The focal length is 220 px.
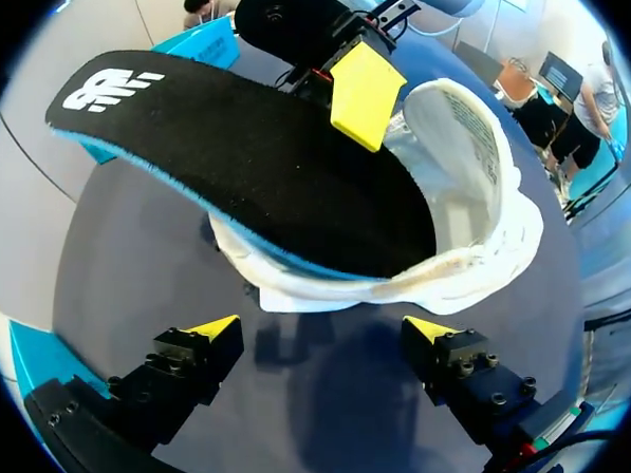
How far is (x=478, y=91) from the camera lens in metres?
0.319

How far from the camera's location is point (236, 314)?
185 millimetres

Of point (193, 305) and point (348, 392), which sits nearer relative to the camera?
point (348, 392)

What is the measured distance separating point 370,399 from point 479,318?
12.6cm

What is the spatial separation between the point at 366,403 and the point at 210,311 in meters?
0.162

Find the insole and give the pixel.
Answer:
(240, 157)

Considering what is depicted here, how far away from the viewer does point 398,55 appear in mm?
385

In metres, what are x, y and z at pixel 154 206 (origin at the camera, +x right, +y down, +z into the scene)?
(-0.218, -0.040, 0.244)

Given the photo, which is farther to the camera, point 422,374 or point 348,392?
point 348,392

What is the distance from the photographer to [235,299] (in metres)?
0.190

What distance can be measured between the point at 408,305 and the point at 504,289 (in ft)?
0.387

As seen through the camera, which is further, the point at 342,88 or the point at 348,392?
the point at 348,392

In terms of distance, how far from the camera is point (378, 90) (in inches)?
2.57

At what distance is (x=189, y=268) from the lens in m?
0.205

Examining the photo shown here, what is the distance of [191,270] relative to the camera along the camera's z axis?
20.4cm

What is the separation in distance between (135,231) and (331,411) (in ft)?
1.021

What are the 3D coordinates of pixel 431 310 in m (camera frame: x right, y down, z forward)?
(0.099, 0.064, 0.165)

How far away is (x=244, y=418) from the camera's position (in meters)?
0.143
